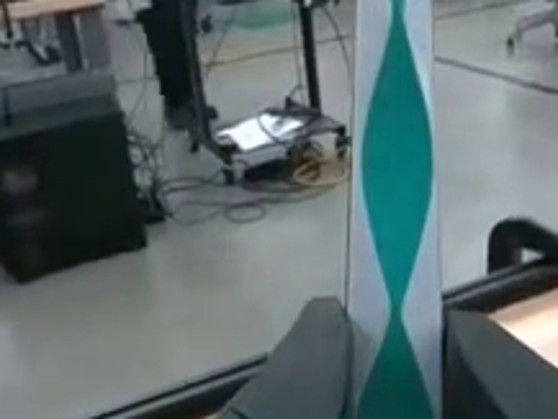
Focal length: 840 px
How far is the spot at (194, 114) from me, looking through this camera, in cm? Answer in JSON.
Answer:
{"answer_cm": 394.8}
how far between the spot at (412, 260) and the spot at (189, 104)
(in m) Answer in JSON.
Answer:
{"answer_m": 3.943}
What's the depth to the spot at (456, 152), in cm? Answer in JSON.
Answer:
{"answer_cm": 387.7}
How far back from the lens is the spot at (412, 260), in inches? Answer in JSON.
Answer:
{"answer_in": 3.9}
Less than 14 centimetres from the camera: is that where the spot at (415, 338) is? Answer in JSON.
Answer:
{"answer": true}
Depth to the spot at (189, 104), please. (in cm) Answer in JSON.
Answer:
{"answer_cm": 398.4}
